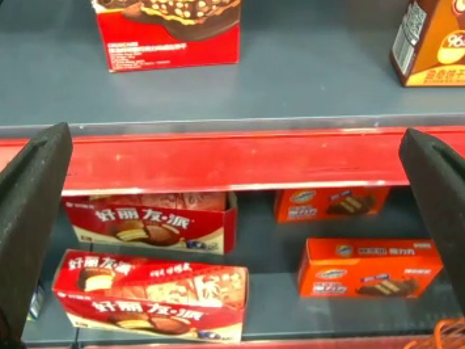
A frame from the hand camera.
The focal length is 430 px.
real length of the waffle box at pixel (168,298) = 23 centimetres.
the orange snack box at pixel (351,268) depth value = 56 centimetres.
